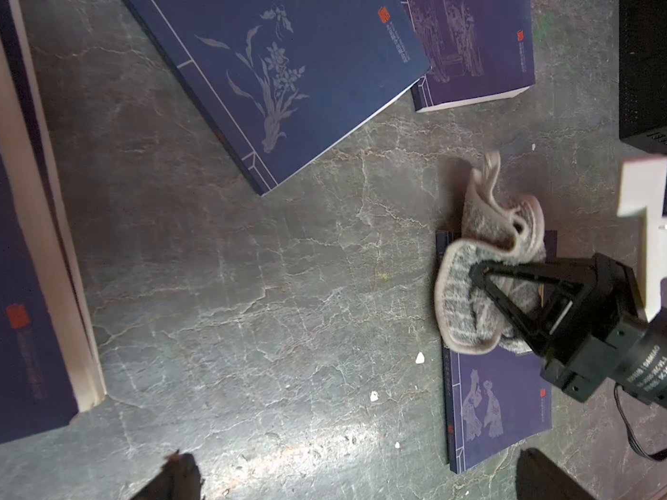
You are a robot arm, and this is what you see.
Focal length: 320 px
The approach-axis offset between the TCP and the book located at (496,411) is 14.7 cm.
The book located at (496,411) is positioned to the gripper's right.
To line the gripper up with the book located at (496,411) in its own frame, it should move 12.4 cm right and 13.7 cm down.
